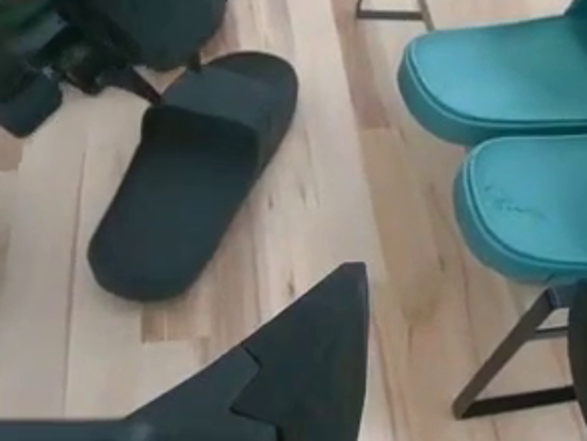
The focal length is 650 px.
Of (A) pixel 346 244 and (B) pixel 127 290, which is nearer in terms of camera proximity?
(B) pixel 127 290

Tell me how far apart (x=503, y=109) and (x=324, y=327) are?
0.308m

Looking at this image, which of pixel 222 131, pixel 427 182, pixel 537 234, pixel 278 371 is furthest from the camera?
pixel 427 182

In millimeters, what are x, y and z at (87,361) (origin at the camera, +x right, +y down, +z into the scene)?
(-128, 89, 452)

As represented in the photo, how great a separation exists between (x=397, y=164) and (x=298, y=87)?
10.8 cm

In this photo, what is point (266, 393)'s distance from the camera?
6.6 centimetres

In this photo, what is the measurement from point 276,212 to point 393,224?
0.304ft

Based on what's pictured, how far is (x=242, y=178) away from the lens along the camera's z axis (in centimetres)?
50.0

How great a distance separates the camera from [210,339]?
463 millimetres

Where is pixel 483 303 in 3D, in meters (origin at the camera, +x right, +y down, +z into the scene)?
(0.146, 0.063, 0.488)

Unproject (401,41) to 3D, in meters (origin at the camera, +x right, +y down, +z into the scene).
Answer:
(0.108, -0.180, 0.638)

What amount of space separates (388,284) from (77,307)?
0.706 ft

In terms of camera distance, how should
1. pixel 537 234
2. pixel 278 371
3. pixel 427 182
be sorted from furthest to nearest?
pixel 427 182 > pixel 537 234 > pixel 278 371

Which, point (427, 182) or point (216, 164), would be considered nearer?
point (216, 164)

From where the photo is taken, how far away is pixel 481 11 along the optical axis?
44.8cm

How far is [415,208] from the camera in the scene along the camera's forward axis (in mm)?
531

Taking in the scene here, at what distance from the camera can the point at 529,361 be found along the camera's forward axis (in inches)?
18.35

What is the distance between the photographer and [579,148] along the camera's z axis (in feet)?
1.145

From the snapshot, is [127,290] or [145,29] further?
[127,290]

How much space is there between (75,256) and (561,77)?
0.353 metres

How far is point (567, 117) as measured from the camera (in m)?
0.359

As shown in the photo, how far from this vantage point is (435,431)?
43.7 cm
